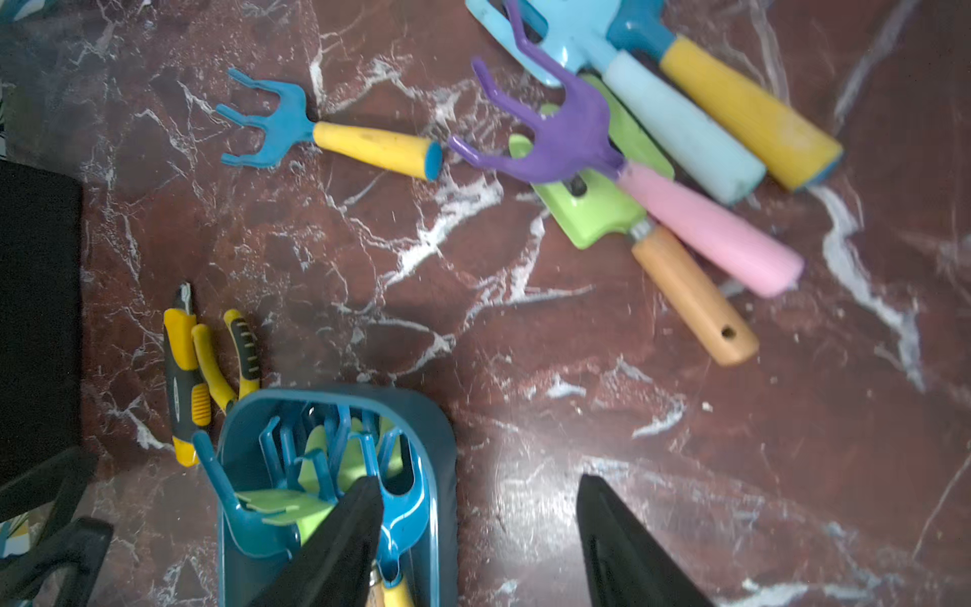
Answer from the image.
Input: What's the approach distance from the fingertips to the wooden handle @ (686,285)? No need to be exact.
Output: 0.11 m
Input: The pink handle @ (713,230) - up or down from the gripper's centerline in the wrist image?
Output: up
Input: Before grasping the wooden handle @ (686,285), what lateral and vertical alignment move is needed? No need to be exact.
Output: 0.12 m to the right / 0.01 m up
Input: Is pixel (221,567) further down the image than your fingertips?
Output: yes
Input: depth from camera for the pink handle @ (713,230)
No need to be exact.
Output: 0.18 m
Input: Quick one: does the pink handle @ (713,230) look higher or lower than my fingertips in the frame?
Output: higher
